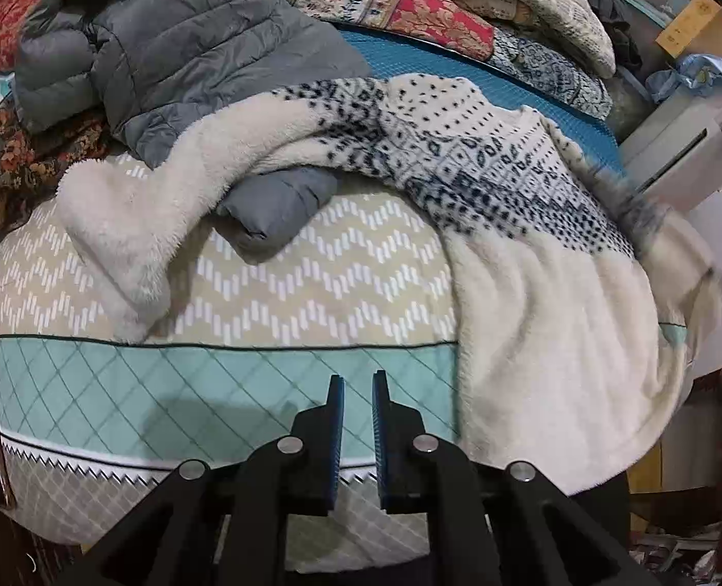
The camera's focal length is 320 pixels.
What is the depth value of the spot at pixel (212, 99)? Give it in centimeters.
24.2

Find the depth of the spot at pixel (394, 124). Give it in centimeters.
28.7

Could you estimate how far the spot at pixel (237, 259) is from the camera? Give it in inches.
8.1

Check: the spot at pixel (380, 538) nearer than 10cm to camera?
No.

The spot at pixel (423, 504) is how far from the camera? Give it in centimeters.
6.2

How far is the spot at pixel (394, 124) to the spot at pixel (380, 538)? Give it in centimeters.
35.5

